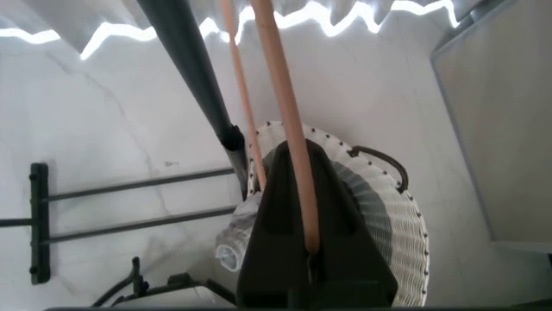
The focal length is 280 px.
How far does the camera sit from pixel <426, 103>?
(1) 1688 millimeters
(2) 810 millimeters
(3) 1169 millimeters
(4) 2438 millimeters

3

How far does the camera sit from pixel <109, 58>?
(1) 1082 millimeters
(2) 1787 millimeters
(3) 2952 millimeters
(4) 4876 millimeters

1

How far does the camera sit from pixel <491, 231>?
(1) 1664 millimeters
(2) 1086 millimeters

2

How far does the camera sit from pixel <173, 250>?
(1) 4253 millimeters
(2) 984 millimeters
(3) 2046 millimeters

2

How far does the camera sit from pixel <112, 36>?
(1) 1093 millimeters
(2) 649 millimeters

1

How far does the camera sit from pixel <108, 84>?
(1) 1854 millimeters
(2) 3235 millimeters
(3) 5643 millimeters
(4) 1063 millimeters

4

